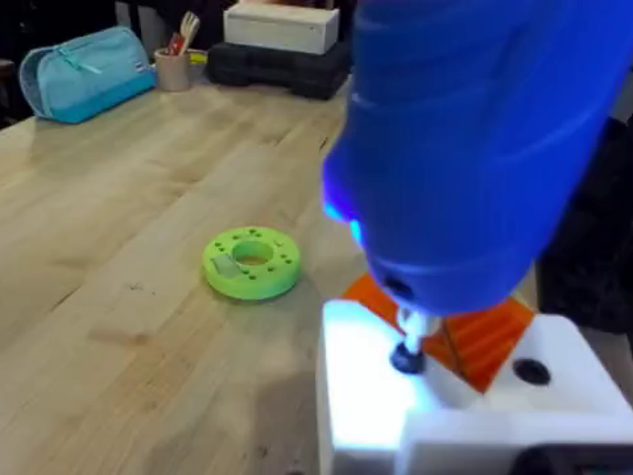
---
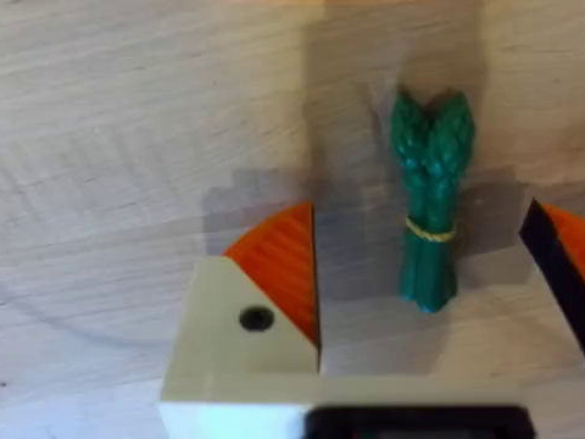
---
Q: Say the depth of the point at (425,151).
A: approximately 125 mm
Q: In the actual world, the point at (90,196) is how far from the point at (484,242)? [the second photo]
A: approximately 137 mm
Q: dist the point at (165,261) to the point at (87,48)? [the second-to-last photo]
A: approximately 462 mm
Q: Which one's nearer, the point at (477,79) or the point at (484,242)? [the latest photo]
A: the point at (477,79)
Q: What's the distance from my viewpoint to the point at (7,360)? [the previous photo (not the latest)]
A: approximately 336 mm
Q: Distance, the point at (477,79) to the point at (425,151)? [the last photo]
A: approximately 28 mm
